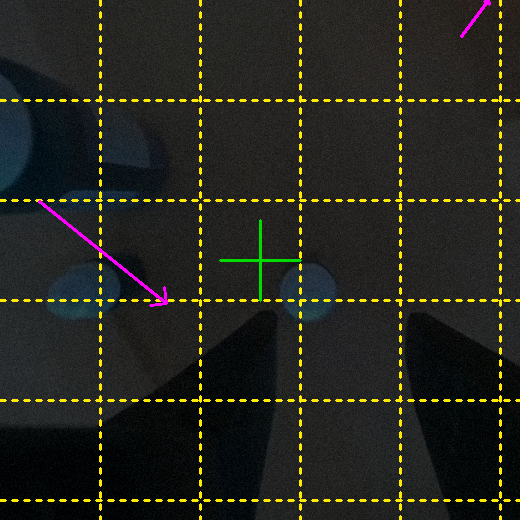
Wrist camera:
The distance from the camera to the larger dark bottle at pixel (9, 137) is 8.6 centimeters.
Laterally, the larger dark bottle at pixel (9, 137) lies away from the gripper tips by 6.4 centimeters left.
